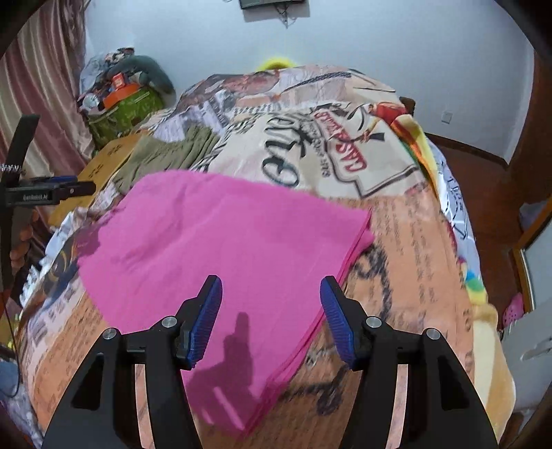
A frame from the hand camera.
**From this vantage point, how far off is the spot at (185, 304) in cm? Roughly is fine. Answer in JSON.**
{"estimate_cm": 9}

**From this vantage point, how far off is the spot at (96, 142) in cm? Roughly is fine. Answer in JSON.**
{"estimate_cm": 124}

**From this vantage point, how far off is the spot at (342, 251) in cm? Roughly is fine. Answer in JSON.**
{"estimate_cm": 21}

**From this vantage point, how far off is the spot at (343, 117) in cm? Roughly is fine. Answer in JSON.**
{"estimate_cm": 40}

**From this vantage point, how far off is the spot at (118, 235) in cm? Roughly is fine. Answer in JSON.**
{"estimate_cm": 20}

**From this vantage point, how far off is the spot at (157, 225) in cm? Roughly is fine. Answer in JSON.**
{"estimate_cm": 21}

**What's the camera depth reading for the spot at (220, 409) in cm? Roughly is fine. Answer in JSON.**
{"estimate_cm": 10}

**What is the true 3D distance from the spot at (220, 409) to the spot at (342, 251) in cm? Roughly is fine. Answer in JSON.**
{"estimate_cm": 18}

